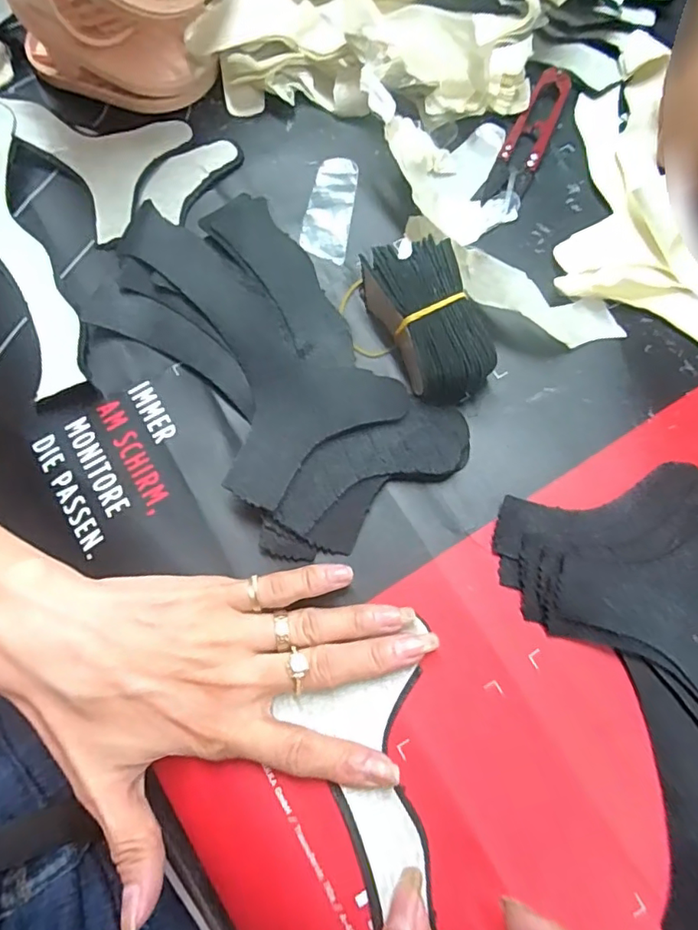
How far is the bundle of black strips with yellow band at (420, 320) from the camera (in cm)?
28.4
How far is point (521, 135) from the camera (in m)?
0.32
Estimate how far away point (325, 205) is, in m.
0.32
